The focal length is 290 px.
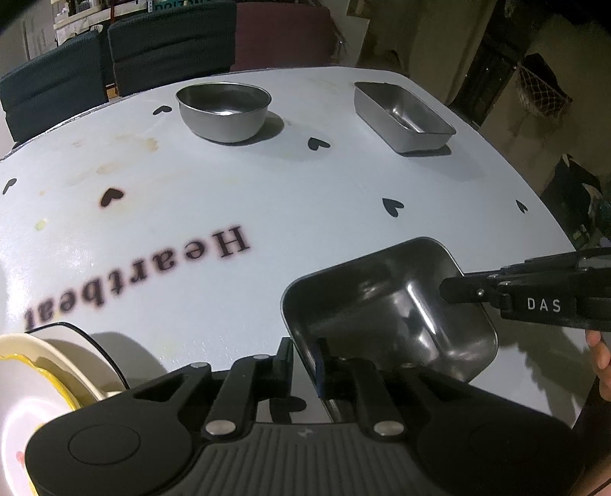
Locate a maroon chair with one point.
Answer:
[282,34]

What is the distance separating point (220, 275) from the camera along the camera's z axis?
0.215 metres

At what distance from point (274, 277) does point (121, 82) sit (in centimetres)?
80.7

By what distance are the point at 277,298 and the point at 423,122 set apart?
1.101ft

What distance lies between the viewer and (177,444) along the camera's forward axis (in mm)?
48

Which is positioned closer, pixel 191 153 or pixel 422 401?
pixel 422 401

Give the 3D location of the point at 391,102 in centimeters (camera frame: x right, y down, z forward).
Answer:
(13.1, -27.1, 36.2)

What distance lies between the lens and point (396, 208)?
287mm

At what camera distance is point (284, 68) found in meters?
0.431

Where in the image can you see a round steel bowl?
[223,111]

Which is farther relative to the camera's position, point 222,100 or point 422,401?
point 222,100

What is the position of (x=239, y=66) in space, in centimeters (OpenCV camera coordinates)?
(-39.1, -123.5, 128.2)

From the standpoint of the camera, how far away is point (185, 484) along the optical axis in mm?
40

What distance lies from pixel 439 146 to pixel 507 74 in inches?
88.41

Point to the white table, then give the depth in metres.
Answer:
(267, 198), 0.261 metres

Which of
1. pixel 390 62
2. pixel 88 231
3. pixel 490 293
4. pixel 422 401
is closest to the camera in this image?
pixel 422 401

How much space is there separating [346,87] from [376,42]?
239.6 centimetres

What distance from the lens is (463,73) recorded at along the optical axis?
1641 mm

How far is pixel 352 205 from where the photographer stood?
276 millimetres

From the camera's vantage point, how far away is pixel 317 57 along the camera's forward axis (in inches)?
60.96
